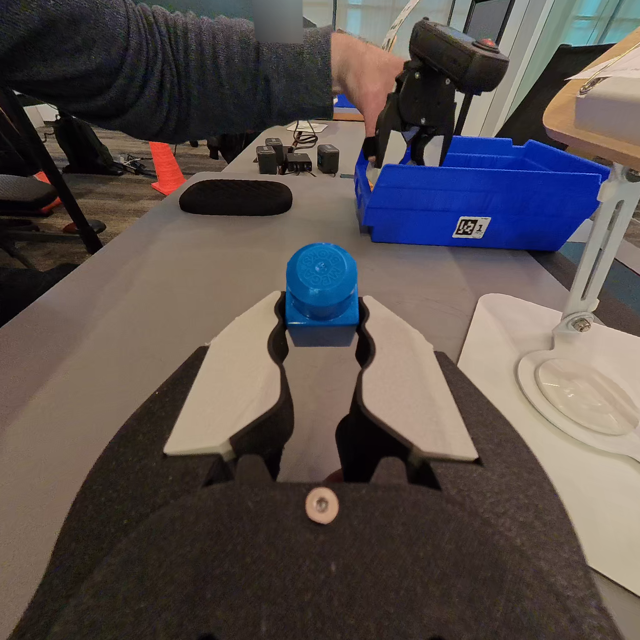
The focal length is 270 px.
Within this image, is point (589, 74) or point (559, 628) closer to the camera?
point (559, 628)

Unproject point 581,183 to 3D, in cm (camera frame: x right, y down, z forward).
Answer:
(30.1, -15.7, 30.8)

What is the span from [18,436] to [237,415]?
208mm

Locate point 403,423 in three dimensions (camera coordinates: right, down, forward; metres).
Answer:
(0.021, 0.026, 0.068)

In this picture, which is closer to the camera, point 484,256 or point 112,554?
point 112,554

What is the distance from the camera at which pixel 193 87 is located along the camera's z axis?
12.89 inches

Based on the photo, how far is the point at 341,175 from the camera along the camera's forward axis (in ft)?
2.519

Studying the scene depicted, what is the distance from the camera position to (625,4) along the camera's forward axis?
10.864 feet

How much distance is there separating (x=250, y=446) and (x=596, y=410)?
9.71 inches

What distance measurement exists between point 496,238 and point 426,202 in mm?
120

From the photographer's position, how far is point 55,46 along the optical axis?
257mm

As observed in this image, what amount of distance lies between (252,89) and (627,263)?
55.1 centimetres

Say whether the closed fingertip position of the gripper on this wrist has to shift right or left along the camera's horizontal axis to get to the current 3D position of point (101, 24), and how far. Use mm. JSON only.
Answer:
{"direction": "left", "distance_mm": 216}

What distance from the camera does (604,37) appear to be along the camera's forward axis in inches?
137.86

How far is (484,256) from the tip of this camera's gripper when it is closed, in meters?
0.327

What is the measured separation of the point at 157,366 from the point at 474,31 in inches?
77.24

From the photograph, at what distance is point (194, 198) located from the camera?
0.434 meters

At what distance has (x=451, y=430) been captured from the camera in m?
0.067

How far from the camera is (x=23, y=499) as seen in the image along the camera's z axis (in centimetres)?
14.9

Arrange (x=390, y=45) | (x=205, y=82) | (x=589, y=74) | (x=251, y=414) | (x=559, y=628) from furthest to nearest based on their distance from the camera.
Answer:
1. (x=390, y=45)
2. (x=205, y=82)
3. (x=589, y=74)
4. (x=251, y=414)
5. (x=559, y=628)

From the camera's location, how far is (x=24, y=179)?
387 millimetres

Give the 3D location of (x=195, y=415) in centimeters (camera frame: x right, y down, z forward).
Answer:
(-3.2, 2.5, 6.9)

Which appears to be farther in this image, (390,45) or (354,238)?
(390,45)

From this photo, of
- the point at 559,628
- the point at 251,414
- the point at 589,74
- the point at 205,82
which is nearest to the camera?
the point at 559,628

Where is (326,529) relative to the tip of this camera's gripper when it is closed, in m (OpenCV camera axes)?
(0.000, 0.047, -0.097)

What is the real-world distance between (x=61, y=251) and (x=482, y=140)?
7.444 ft

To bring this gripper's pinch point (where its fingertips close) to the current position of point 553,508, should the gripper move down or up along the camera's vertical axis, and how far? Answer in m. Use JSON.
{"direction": "down", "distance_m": 0.048}
